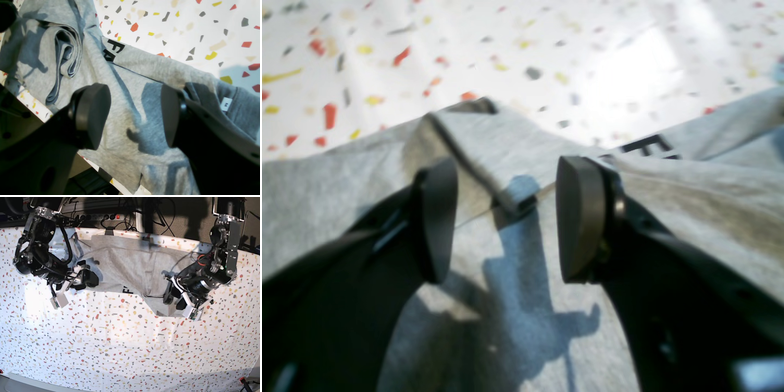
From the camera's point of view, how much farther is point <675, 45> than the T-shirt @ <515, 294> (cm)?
8.3 cm

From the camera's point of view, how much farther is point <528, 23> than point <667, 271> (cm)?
17.2 cm

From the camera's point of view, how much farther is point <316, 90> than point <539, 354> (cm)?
4.5 cm

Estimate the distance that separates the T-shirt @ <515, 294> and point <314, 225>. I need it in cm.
13.3 cm

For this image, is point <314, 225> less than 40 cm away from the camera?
yes

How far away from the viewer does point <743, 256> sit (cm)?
19.3 cm

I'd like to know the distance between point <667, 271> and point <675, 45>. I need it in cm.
25.2 cm

